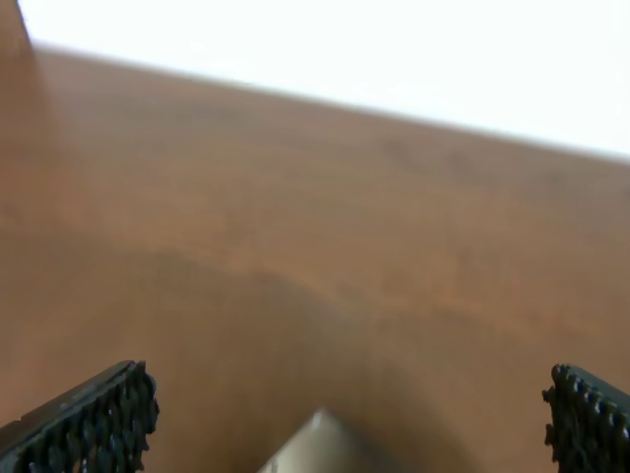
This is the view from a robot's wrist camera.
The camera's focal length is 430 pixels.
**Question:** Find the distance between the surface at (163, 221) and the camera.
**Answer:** 35.4cm.

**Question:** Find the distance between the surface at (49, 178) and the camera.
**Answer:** 38.8cm.

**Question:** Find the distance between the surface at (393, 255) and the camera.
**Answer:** 34.0cm.

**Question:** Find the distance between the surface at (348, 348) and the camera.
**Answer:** 26.9cm.

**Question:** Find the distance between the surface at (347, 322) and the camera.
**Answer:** 28.6cm.

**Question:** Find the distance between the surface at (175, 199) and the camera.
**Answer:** 37.9cm.

